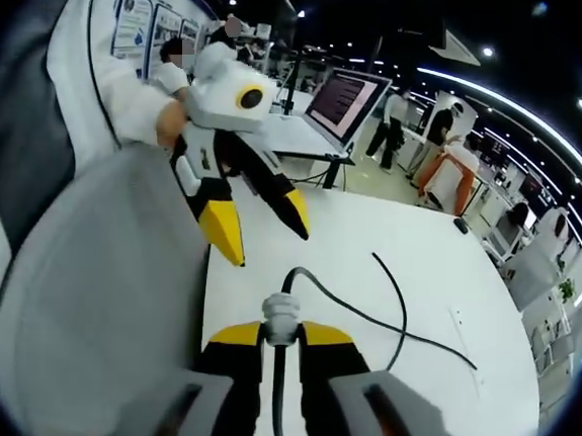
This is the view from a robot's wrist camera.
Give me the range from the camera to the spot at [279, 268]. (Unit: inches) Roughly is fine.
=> about 16 inches
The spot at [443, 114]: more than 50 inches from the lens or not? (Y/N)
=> Y
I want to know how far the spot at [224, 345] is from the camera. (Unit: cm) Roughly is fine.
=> about 8 centimetres
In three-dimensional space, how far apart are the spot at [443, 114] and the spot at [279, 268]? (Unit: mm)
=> about 3186 millimetres
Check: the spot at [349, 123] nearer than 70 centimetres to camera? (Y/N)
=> Y
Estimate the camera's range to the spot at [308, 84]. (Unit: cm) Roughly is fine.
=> about 429 centimetres
